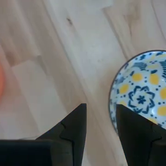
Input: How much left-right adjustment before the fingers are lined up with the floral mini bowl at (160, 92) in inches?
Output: 3.7 to the right
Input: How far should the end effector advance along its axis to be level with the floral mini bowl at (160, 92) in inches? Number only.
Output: 3.9
